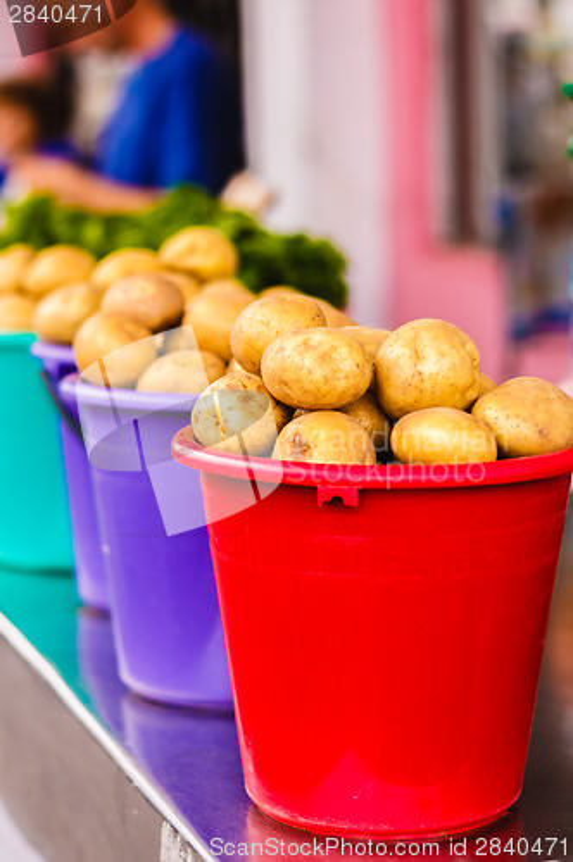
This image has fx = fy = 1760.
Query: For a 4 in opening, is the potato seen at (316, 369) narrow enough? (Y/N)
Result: Y
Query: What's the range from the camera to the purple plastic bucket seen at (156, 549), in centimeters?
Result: Maybe 136.6 cm.
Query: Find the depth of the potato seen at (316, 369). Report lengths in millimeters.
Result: 1161 mm from the camera.
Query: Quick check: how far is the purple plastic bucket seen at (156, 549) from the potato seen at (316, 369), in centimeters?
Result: I get 27.2 cm.
